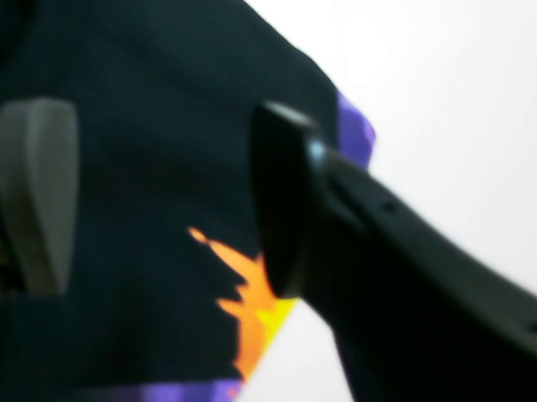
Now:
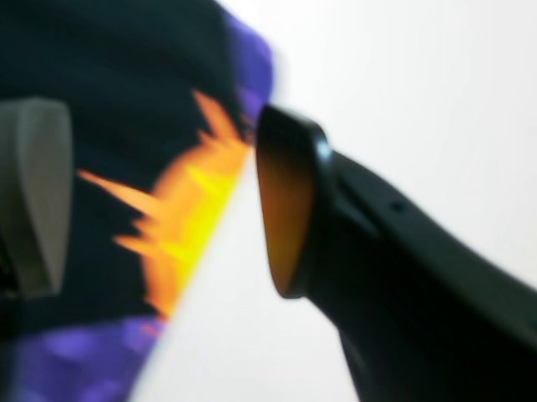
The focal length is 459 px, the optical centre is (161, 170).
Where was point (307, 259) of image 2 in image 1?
on the gripper
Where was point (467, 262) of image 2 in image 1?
on the gripper
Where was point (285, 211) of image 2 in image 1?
on the gripper
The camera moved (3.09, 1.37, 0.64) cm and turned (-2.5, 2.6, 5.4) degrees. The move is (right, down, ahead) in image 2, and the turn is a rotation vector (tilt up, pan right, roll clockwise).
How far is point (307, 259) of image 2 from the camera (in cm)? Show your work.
Match in image 1: it moves with the camera, so can't triangulate
Depth ≈ 8.8 cm
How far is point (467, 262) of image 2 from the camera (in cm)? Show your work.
Match in image 1: it moves with the camera, so can't triangulate
Depth ≈ 6.4 cm
